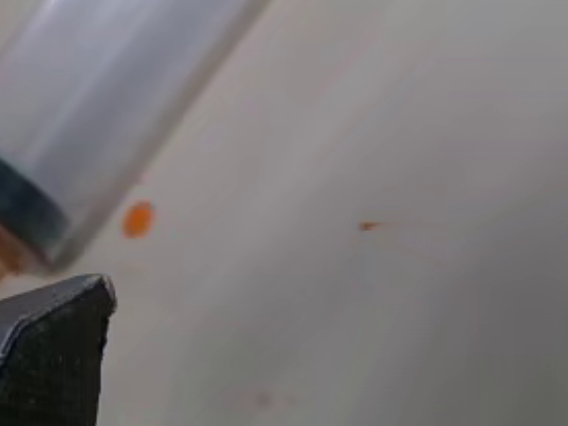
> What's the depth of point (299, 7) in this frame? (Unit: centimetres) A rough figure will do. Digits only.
19
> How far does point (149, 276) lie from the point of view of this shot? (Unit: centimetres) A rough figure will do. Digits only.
16
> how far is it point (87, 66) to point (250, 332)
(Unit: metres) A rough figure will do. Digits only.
0.07
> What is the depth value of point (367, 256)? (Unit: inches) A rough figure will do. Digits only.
6
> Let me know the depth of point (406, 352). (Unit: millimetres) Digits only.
141
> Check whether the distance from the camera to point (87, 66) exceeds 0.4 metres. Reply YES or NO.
NO
